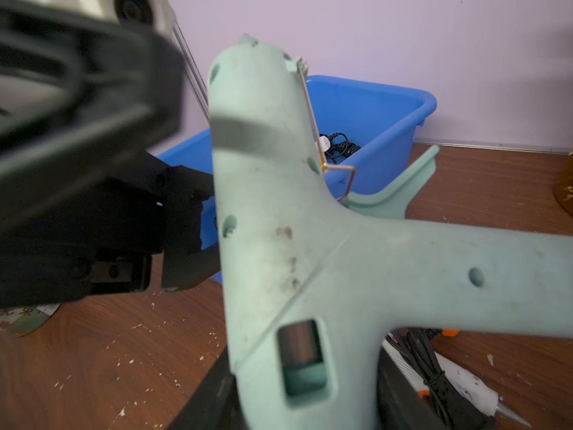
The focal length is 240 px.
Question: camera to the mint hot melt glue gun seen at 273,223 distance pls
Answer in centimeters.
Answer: around 7.8 cm

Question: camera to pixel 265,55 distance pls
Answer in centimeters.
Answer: around 10.1 cm

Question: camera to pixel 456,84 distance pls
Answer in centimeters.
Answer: around 40.1 cm

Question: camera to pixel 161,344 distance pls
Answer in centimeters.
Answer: around 34.2 cm

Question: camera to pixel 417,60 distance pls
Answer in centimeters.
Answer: around 40.9 cm

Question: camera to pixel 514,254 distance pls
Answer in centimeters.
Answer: around 7.6 cm

